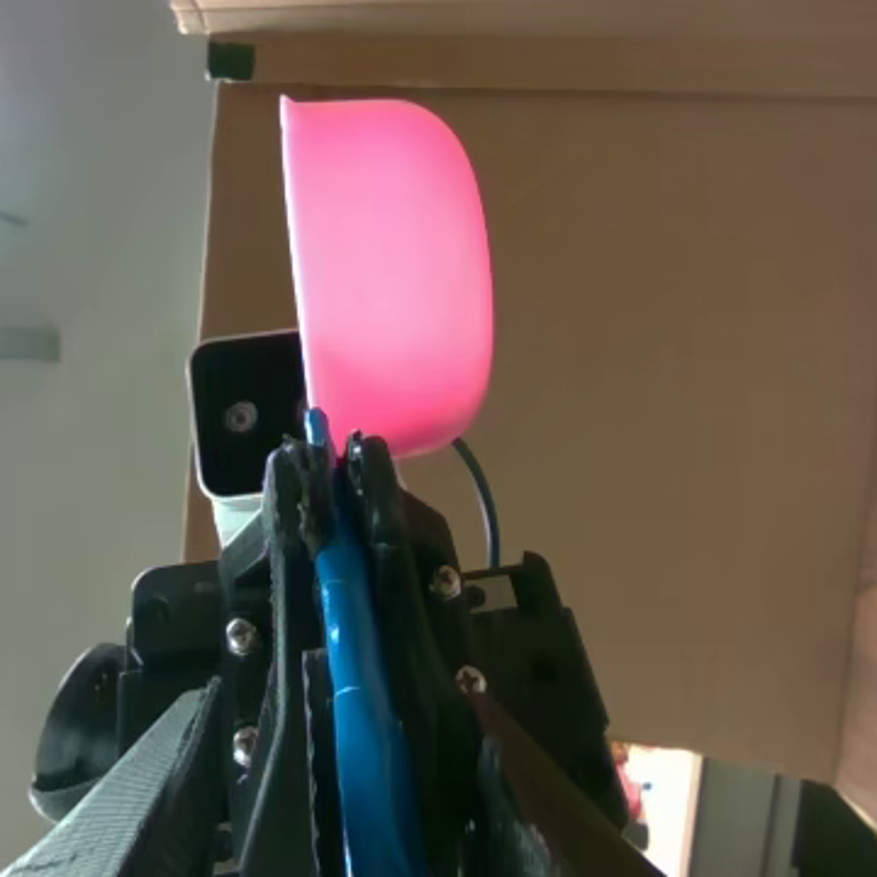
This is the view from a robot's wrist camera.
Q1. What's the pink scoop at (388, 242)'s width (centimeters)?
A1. The pink scoop at (388, 242): about 3.5 cm.

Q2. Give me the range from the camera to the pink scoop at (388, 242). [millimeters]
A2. It's roughly 137 mm from the lens.

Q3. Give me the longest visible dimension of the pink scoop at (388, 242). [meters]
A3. I'd guess 0.065 m.

